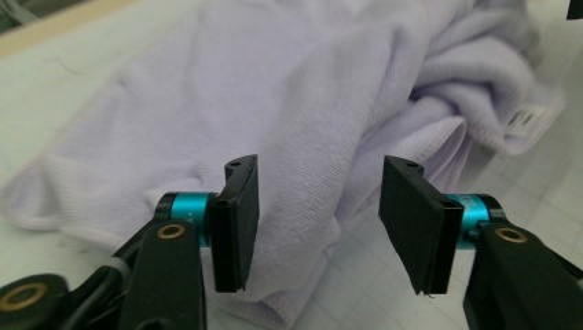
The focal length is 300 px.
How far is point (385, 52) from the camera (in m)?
0.151
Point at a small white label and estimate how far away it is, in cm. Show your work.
Pixel: (523, 120)
Edges: (515, 114), (533, 126)
Size in pixels = sqrt((533 - 515)**2 + (126 - 114)**2) = 22 px
Actual size ~ 1.2 cm
Distance = focal length * actual size / size in pixels = 300 * 1.2 / 22 = 16.4 cm
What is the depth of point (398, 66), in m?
0.154
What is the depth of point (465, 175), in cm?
19.0
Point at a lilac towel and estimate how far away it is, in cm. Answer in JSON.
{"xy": [209, 110], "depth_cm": 22.0}
